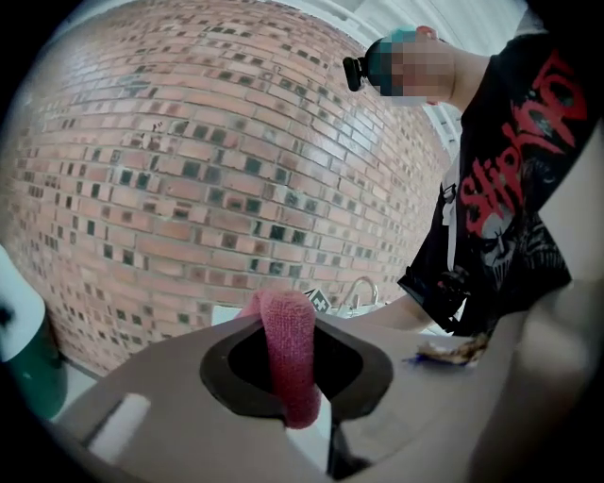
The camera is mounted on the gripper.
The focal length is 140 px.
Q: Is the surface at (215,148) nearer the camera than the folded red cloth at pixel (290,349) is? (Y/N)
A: N
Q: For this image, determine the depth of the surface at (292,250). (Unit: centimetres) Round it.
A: approximately 50 centimetres
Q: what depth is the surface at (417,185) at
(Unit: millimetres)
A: approximately 783 millimetres
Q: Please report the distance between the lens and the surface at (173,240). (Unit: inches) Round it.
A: approximately 13 inches
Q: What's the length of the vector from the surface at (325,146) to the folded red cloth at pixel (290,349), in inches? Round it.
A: approximately 23 inches
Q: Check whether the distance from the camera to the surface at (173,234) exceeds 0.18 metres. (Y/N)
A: Y
